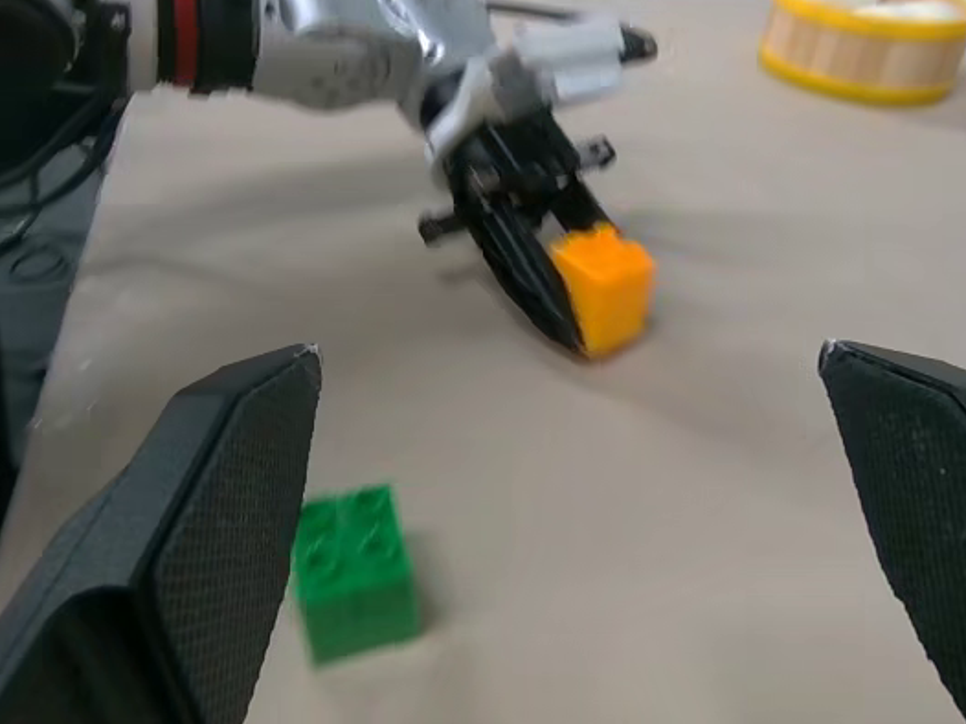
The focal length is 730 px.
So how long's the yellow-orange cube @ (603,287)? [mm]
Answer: Approximately 51 mm.
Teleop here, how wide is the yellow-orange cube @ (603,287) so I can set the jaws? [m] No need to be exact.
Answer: Around 0.03 m across.
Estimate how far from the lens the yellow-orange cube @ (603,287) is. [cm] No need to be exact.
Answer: 28 cm, roughly.
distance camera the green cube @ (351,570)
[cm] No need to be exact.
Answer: About 19 cm from the camera.
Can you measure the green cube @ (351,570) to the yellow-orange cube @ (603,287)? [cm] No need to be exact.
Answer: My estimate is 14 cm.
